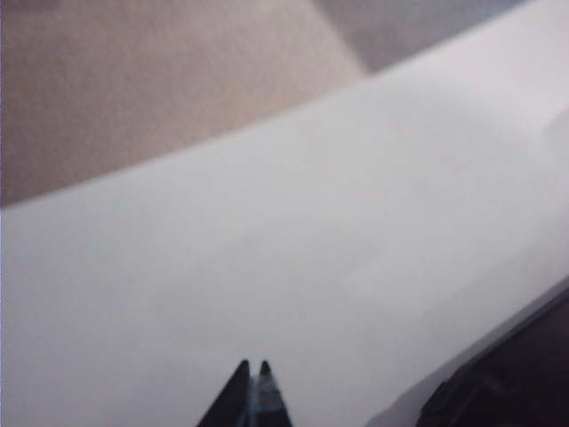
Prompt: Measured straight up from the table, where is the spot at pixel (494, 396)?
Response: Approx. 3.1 cm

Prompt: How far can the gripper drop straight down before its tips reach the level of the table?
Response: Approx. 8.8 cm

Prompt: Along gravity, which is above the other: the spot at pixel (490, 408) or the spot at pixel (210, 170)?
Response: The spot at pixel (490, 408)

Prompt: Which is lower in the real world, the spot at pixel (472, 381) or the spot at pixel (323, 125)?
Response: The spot at pixel (323, 125)

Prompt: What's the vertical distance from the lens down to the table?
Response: Approx. 19.0 cm

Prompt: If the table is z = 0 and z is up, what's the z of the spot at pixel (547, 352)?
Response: Approx. 2.5 cm

